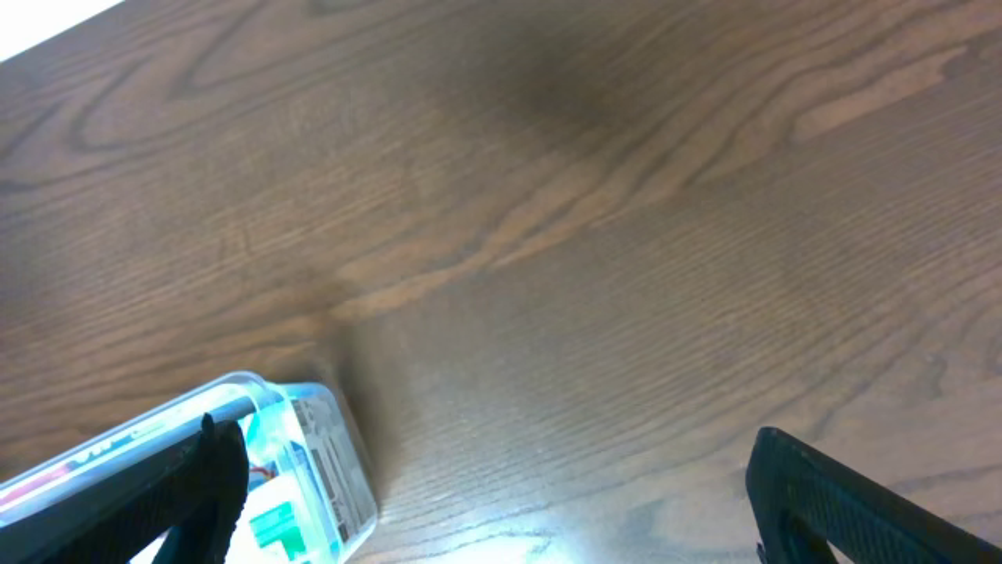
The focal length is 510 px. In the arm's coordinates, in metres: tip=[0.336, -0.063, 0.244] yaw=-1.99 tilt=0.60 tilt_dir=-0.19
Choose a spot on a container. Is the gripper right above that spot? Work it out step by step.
Container: pixel (307, 517)
Where the gripper would land: (557, 390)
Error right in the image: about -0.141 m
Error up in the image: about -0.071 m
Image right, in the arm's axes = (cos(yaw), sin(yaw)) = (cos(-1.99), sin(-1.99)) = (-0.407, -0.913)
Image up, in the arm's axes = (-sin(yaw), cos(yaw)) = (0.913, -0.407)
Move = error right * image right + error up * image up = -0.141 * (-0.407, -0.913) + (-0.071) * (0.913, -0.407) = (-0.007, 0.158) m
Goal = tip + move = (0.336, -0.063) + (-0.007, 0.158) = (0.329, 0.095) m
Length of the move = sqrt((-0.007)^2 + 0.158^2) = 0.158 m
Lined up (within 0.02 m)? 0.158 >= 0.02, so no
